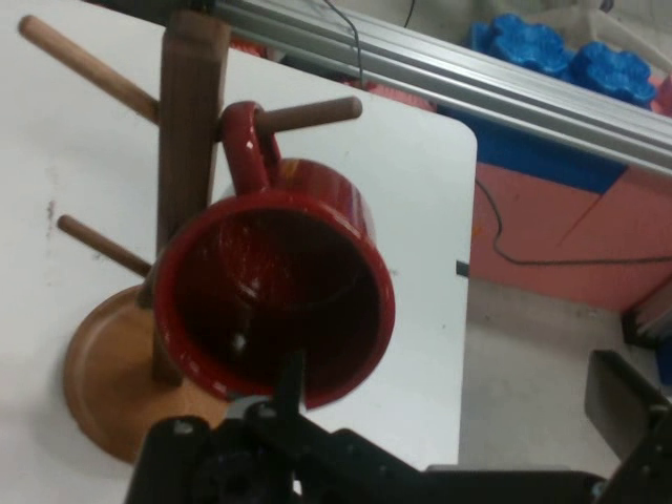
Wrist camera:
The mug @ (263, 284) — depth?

Estimated at 33.8 centimetres.

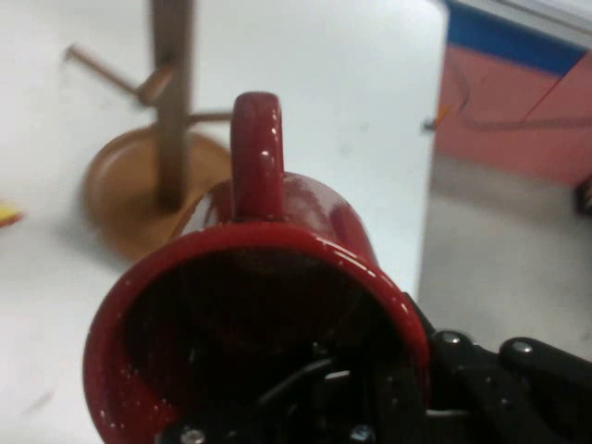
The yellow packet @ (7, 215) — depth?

Estimated at 44.0 centimetres.

